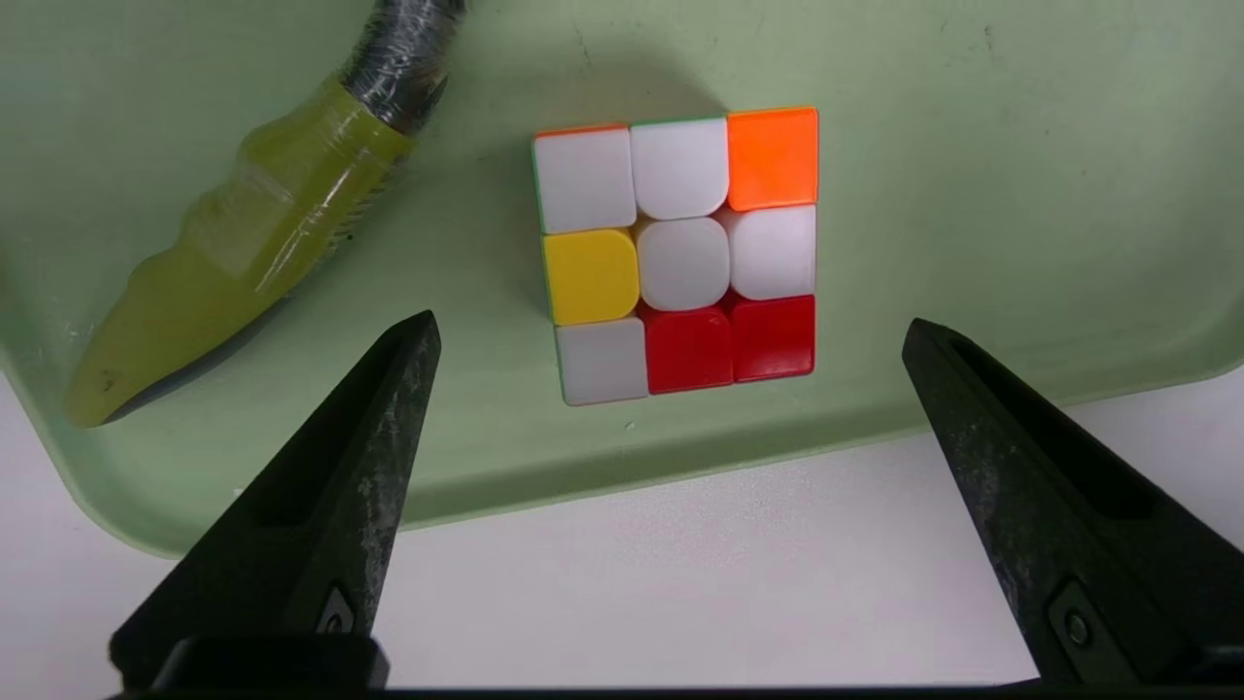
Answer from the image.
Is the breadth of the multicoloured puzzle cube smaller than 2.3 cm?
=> no
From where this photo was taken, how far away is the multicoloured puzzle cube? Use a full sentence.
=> From where the picture was taken, the multicoloured puzzle cube is about 12.3 cm away.
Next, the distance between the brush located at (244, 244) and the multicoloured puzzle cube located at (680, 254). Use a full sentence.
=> The vector from the brush to the multicoloured puzzle cube has a length of 9.6 cm.
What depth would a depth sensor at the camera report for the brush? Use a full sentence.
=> The distance from the camera to the brush comes out to 13.8 cm.
